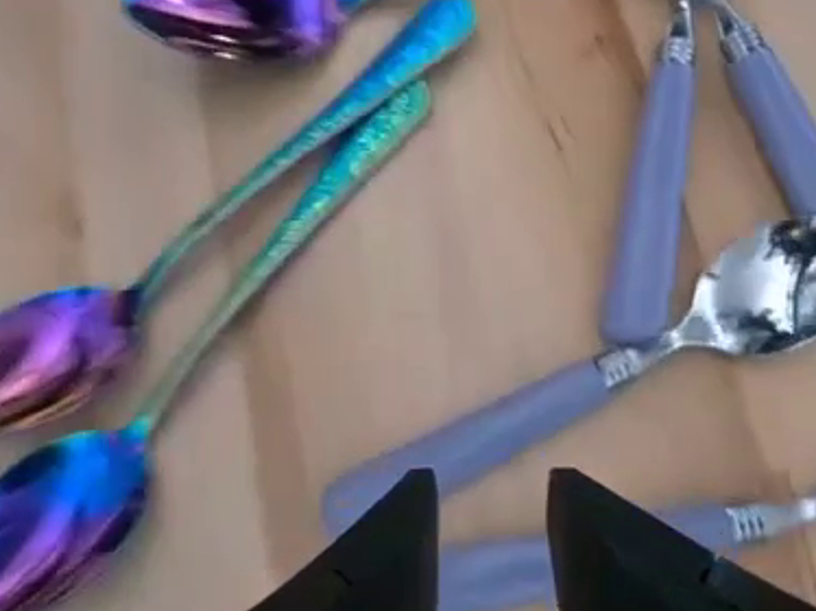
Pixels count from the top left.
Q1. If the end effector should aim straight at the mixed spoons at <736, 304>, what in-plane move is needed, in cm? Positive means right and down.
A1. [7.0, -0.6]

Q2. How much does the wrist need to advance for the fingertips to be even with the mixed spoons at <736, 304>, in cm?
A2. 8.9

